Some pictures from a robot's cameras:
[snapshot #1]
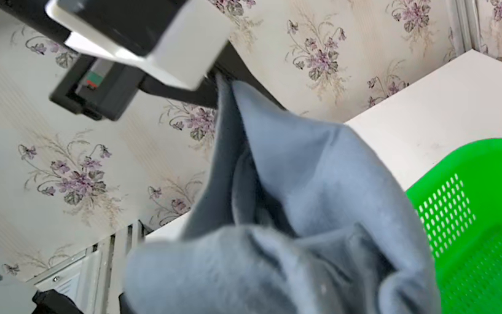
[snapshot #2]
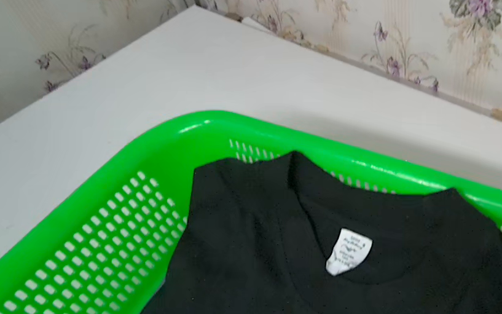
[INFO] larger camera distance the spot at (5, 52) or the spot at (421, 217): The spot at (5, 52)
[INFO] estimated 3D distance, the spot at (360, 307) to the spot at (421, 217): 2.8 in
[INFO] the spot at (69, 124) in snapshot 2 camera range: 24.4 in
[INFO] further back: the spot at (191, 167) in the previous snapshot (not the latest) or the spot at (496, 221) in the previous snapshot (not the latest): The spot at (191, 167) in the previous snapshot (not the latest)
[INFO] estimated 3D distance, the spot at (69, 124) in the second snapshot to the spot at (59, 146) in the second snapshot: 1.5 in
